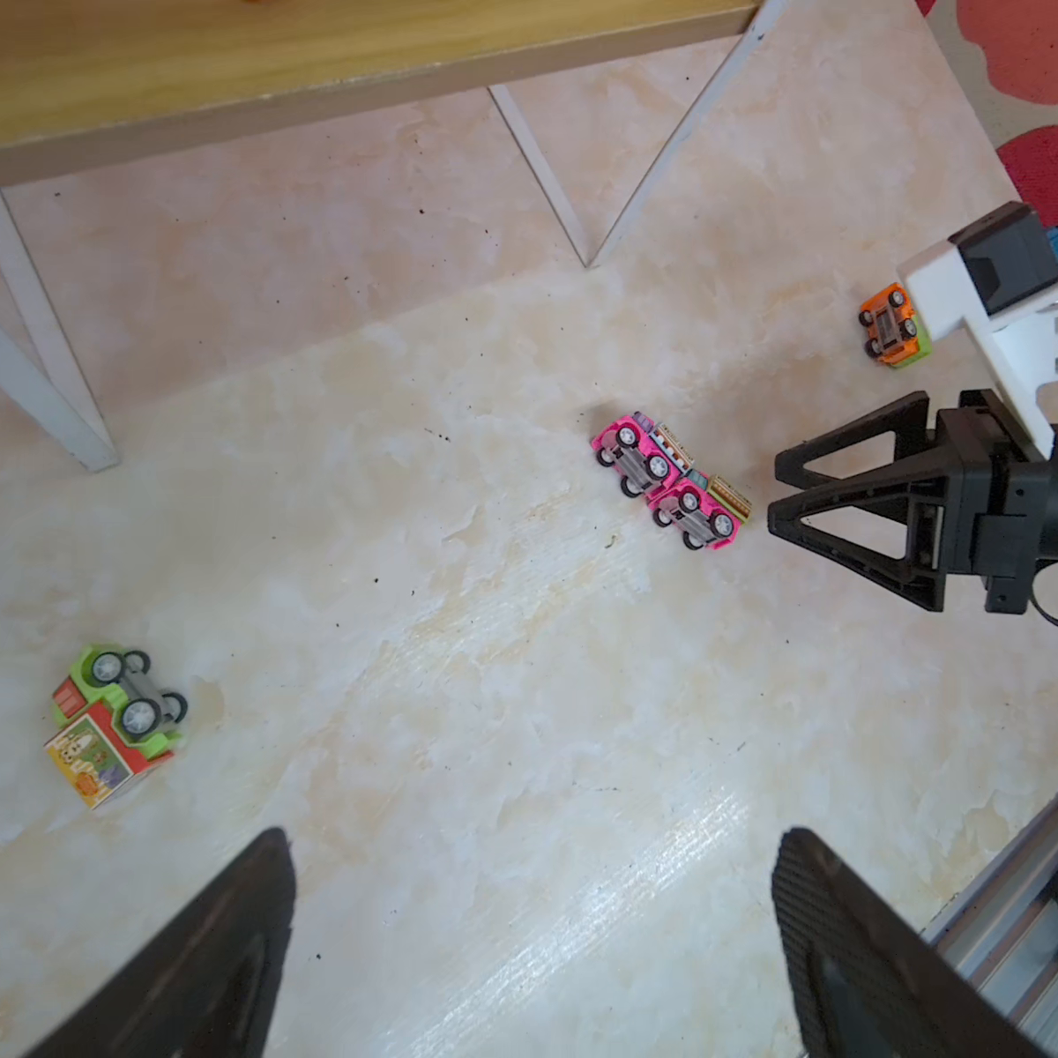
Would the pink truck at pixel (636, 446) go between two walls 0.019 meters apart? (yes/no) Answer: No.
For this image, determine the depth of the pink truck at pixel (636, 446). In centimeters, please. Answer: 32.3 centimeters.
